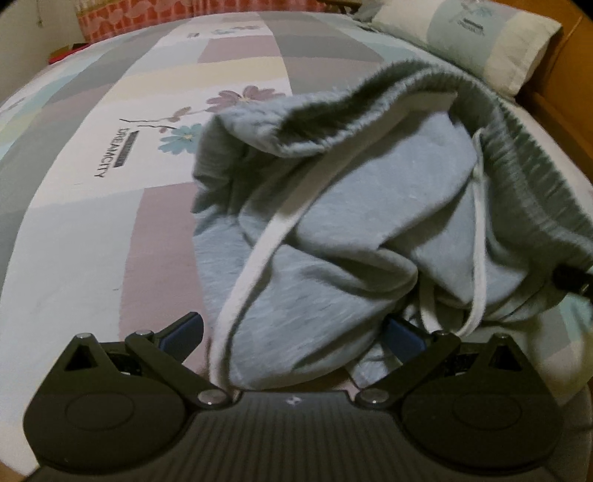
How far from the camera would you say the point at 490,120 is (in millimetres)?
128

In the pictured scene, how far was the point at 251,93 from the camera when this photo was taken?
0.35m

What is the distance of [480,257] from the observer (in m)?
0.13

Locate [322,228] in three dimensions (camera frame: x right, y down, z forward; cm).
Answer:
(1.1, -1.0, 12.4)

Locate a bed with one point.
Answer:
(92, 230)

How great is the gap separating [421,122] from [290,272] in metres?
0.12

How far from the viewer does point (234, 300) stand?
131 mm

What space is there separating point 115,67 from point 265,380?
755mm

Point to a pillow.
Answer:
(478, 40)

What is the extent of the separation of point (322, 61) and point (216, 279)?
1.638 ft

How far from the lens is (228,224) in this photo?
0.576 ft

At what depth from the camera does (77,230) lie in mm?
206

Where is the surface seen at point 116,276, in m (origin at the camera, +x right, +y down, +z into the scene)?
(-0.141, 0.021, 0.186)

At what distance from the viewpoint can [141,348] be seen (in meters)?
0.08

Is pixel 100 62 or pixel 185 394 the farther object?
pixel 100 62

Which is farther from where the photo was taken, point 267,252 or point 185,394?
point 267,252

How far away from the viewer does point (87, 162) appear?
0.850 feet

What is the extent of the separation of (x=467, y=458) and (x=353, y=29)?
1126mm

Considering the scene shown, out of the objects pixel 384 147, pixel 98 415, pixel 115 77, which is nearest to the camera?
pixel 98 415
